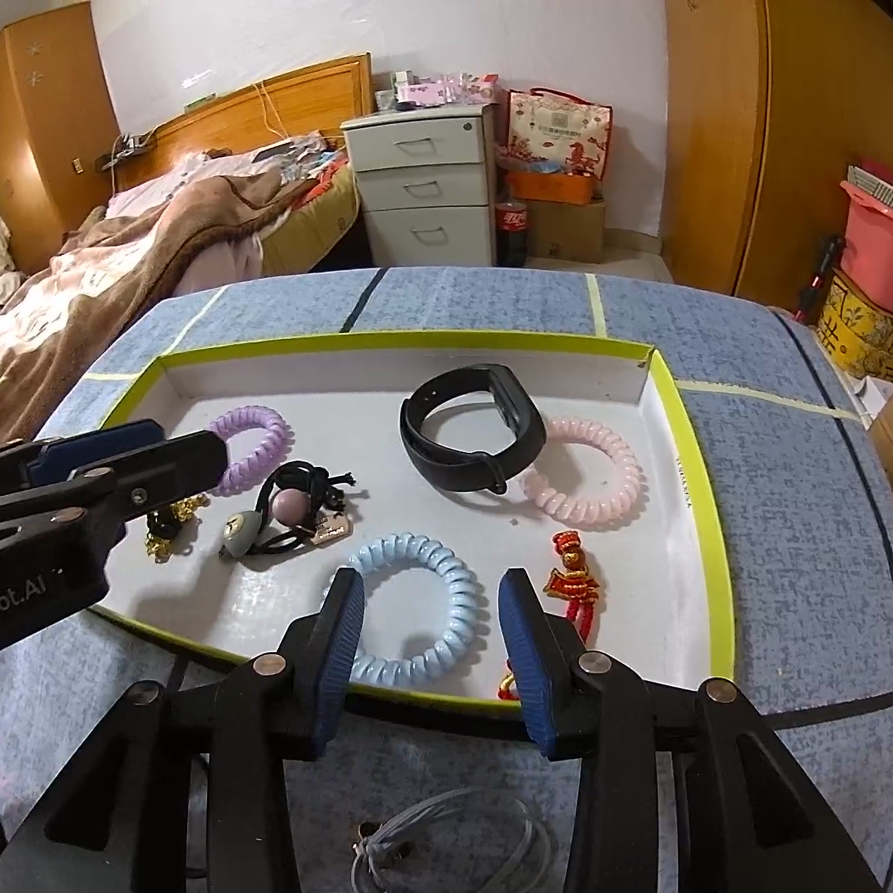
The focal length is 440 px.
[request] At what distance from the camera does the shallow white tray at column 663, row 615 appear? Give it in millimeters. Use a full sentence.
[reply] The camera sees the shallow white tray at column 663, row 615 at a depth of 128 millimeters.
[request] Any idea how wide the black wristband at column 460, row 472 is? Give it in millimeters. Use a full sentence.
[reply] To fit around the black wristband at column 460, row 472, the fingers should spread 50 millimeters.
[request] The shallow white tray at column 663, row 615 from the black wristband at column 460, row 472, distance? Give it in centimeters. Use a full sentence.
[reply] The straight-line distance between the shallow white tray at column 663, row 615 and the black wristband at column 460, row 472 is 8.9 centimeters.
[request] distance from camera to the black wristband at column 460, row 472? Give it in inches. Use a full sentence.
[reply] The range from the camera to the black wristband at column 460, row 472 is 6.1 inches.
